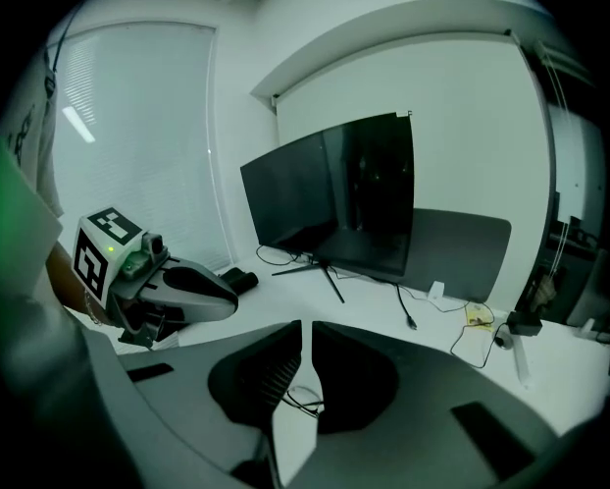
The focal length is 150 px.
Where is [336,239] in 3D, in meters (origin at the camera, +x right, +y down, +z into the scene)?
(0.093, -0.016, 0.425)

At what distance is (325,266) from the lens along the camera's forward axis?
0.596 metres

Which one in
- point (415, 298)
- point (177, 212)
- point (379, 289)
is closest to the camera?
point (415, 298)

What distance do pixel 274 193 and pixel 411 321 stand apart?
1.870 feet

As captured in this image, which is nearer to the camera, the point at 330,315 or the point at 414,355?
the point at 414,355

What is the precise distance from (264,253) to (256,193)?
14.63 inches

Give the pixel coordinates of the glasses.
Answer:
(301, 397)

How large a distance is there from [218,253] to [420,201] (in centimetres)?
104.4

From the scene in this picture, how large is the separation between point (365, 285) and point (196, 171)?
0.973 m

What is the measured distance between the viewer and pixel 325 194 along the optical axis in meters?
0.393

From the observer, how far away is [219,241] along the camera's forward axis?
0.801 meters

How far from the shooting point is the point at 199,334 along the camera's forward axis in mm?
339

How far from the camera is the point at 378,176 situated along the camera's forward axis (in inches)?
11.43

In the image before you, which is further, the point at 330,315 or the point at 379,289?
the point at 379,289

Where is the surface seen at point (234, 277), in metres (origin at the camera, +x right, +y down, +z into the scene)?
(-0.267, 0.125, 0.529)

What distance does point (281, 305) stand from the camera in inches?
17.26

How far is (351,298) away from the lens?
0.432m

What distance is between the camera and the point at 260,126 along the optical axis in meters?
0.806
